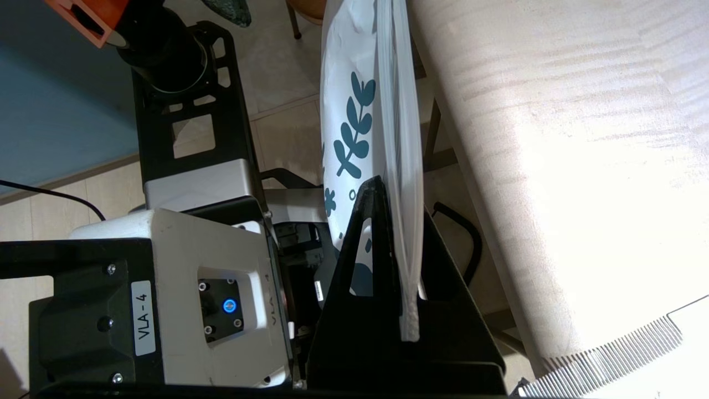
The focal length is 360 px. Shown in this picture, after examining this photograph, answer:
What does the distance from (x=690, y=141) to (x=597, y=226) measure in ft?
0.279

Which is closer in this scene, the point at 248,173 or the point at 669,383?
the point at 669,383

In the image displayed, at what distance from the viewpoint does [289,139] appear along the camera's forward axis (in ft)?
3.770

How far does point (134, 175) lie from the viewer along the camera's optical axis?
120.3cm

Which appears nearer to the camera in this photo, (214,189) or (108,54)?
(214,189)

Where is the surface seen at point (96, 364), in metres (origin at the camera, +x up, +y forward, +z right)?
(-0.090, 0.190, -0.139)

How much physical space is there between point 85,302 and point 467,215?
916mm

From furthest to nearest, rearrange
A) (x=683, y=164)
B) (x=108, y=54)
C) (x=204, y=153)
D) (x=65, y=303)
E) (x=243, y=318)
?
1. (x=108, y=54)
2. (x=204, y=153)
3. (x=243, y=318)
4. (x=683, y=164)
5. (x=65, y=303)

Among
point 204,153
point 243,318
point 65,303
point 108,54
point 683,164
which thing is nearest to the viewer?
point 65,303

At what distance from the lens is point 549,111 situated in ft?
0.830

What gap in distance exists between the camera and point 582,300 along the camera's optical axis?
227 millimetres

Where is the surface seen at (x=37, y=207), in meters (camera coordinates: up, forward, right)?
(-0.038, 1.233, -1.102)

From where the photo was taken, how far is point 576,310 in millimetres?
227

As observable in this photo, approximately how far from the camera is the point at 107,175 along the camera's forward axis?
1.222 m

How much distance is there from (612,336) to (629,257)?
50mm

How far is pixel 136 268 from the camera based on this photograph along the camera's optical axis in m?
0.208

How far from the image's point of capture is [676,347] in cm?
20.9

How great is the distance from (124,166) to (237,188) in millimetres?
987

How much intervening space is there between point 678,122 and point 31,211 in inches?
66.00

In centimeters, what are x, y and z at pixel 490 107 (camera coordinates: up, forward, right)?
(6.6, 26.4, 9.9)

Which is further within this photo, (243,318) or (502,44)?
(243,318)

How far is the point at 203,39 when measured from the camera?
525 millimetres

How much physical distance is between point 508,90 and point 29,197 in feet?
5.267
